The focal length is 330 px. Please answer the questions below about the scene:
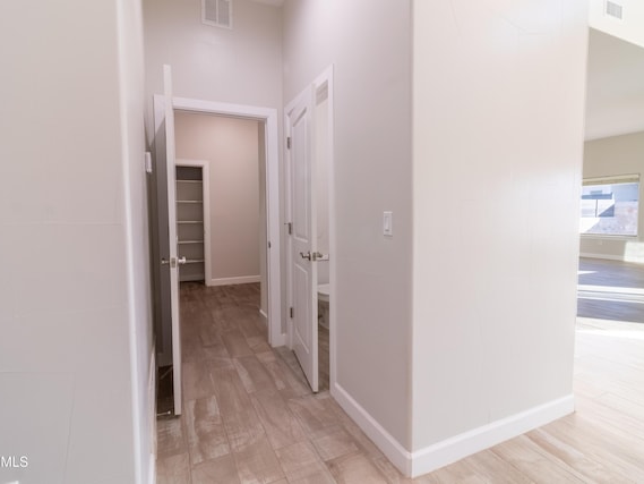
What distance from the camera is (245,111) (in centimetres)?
290

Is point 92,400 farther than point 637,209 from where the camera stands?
No

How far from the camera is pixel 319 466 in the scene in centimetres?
165

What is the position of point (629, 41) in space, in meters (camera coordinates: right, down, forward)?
(2.67, -1.74, 2.96)

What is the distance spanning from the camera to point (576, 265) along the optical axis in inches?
82.5

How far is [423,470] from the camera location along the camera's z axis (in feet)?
5.29

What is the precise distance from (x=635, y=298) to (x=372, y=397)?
5.08 meters

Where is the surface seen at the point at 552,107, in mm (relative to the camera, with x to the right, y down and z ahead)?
(1309, -766, 1922)

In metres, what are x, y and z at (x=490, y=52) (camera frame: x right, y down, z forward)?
(0.84, -0.95, 1.69)

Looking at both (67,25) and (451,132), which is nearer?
(67,25)

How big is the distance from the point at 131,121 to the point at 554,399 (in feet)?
8.94

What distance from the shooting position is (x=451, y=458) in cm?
169

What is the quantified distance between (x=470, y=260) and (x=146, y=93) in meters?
2.56

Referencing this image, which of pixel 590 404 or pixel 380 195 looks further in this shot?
pixel 590 404

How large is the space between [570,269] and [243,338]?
2.78m

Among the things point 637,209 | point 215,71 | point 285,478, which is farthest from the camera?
point 637,209

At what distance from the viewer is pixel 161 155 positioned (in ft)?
8.82

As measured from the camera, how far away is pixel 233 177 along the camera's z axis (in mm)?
5887

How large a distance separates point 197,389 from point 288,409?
73 cm

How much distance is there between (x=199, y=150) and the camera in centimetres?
558

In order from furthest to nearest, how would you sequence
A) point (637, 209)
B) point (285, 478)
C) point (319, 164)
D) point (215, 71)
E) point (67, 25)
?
point (637, 209), point (319, 164), point (215, 71), point (285, 478), point (67, 25)

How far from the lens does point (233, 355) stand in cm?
295

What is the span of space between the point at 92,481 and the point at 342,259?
1540 mm
